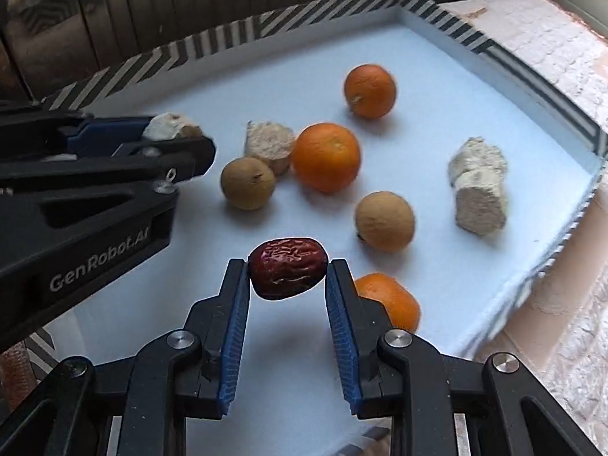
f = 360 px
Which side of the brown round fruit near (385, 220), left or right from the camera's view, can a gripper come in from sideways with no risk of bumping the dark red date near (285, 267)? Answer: right
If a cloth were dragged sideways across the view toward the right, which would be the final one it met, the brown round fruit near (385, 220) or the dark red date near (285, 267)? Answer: the brown round fruit
